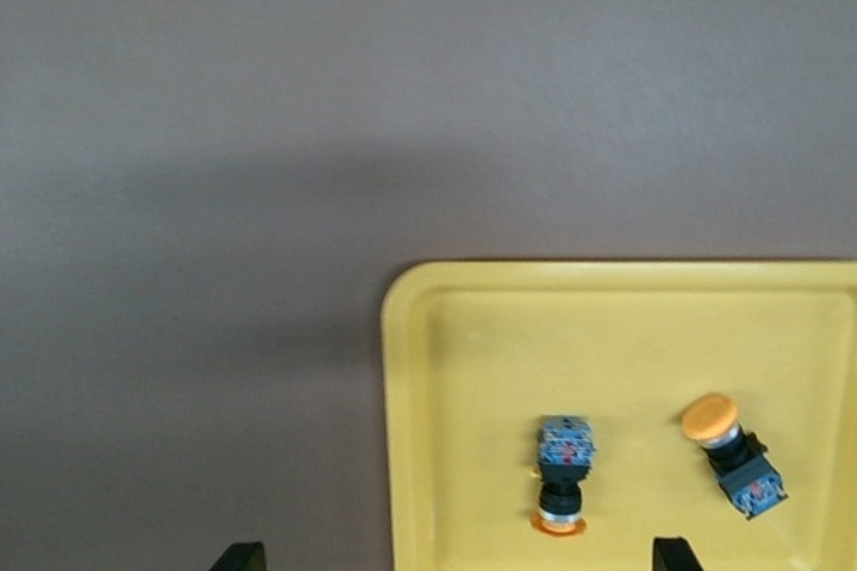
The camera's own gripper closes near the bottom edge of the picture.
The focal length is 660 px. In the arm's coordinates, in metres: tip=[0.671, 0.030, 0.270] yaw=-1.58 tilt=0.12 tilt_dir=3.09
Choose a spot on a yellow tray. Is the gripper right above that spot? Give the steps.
Yellow tray: at (497, 348)
Spot straight below the gripper: (484, 307)
Offset right in the image ≈ 0.008 m
Offset up in the image ≈ -0.028 m
Image right, in the arm's axes = (cos(yaw), sin(yaw)) = (cos(-1.58), sin(-1.58)) = (-0.009, -1.000)
Image up, in the arm's axes = (-sin(yaw), cos(yaw)) = (1.000, -0.009)
Move = offset right · image right + offset up · image up = 0.008 · (-0.009, -1.000) + (-0.028) · (1.000, -0.009) = (-0.028, -0.008) m
New position = tip + move = (0.671, 0.030) + (-0.028, -0.008) = (0.643, 0.022) m
Length of the move = √((-0.028)² + (-0.008)²) = 0.029 m
Lined up (within 0.02 m)? 0.029 ≥ 0.02, so no
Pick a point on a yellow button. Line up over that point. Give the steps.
Yellow button: at (708, 419)
Spot straight below the gripper: (484, 307)
Offset right in the image ≈ 0.144 m
Offset up in the image ≈ -0.070 m
Image right, in the arm's axes = (cos(yaw), sin(yaw)) = (cos(-1.58), sin(-1.58)) = (-0.009, -1.000)
Image up, in the arm's axes = (-sin(yaw), cos(yaw)) = (1.000, -0.009)
Move = offset right · image right + offset up · image up = 0.144 · (-0.009, -1.000) + (-0.070) · (1.000, -0.009) = (-0.071, -0.143) m
New position = tip + move = (0.671, 0.030) + (-0.071, -0.143) = (0.600, -0.113) m
Length of the move = √((-0.071)² + (-0.143)²) = 0.160 m
Lined up already (within 0.02 m)? 0.160 ≥ 0.02, so no
